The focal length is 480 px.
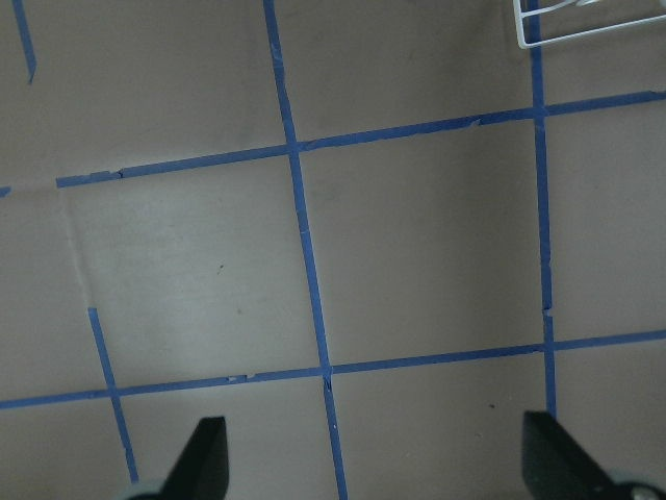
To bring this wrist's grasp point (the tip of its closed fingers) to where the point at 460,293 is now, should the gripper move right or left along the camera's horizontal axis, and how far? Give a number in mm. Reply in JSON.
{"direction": "right", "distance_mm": 118}

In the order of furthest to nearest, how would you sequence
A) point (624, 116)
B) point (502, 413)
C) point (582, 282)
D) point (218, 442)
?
point (502, 413) > point (582, 282) > point (624, 116) > point (218, 442)

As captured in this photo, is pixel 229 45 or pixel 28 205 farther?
pixel 28 205

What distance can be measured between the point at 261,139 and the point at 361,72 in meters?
0.12

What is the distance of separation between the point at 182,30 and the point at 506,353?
46.0cm

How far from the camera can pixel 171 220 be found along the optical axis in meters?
0.50

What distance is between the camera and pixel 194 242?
1.667 feet

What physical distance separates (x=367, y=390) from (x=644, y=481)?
328mm

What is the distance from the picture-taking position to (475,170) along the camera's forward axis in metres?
0.47

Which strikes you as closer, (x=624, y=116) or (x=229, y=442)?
(x=624, y=116)

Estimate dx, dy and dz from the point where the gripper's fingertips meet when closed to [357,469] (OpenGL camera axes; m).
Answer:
(0.014, -0.195, -0.397)

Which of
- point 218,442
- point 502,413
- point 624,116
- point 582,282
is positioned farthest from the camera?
point 502,413

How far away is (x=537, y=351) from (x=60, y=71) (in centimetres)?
56.4

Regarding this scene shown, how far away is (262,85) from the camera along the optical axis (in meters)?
0.47

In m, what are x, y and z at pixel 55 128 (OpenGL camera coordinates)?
(-0.283, 0.123, -0.489)

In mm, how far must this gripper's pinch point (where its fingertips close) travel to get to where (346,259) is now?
345

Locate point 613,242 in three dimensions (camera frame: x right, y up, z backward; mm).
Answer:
(277, 8, -481)

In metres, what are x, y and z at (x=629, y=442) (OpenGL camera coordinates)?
(0.323, -0.211, -0.528)

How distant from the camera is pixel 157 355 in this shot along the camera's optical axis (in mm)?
540

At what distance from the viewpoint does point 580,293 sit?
0.49 meters

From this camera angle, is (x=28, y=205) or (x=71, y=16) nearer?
(x=71, y=16)

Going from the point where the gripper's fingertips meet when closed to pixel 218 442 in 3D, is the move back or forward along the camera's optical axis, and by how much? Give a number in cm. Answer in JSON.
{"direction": "back", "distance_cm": 2.6}

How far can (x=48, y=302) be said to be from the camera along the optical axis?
1.751 ft

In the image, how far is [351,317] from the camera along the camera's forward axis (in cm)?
51.6

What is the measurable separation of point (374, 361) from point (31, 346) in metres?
0.39

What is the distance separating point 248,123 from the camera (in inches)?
18.77

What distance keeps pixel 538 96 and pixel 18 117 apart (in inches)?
20.25
